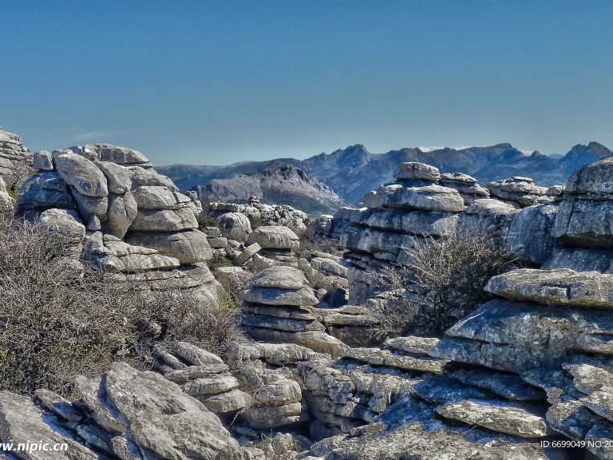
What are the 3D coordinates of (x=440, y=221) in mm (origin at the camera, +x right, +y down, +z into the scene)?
(4196, -261, 18786)

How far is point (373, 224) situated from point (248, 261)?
20.0 feet

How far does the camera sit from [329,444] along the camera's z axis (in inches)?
248

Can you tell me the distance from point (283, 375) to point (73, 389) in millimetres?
3739

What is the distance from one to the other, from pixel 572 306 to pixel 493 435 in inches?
80.2

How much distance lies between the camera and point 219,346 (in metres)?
11.5

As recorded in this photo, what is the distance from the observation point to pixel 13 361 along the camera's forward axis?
341 inches

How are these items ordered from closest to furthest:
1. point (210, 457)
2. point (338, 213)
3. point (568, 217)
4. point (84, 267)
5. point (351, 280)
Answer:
point (210, 457)
point (568, 217)
point (84, 267)
point (351, 280)
point (338, 213)

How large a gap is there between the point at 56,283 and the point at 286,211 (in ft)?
124

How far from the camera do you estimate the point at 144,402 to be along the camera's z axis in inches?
259

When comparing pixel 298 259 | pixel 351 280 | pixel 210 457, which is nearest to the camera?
pixel 210 457

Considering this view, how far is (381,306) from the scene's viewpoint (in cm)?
1483

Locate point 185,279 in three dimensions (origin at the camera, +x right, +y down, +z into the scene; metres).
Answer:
(-3.26, 1.33, 16.27)

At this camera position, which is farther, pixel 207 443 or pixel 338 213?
pixel 338 213

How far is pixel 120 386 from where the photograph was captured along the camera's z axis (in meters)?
6.82

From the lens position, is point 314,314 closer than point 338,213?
Yes

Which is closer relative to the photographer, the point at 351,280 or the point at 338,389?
the point at 338,389

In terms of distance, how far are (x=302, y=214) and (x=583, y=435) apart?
152 feet

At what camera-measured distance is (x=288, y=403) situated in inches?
377

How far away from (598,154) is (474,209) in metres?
9.87

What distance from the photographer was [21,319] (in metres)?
9.08

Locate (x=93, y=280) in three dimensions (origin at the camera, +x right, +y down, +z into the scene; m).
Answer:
(-4.57, 1.09, 12.97)

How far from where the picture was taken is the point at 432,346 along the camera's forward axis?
31.3ft
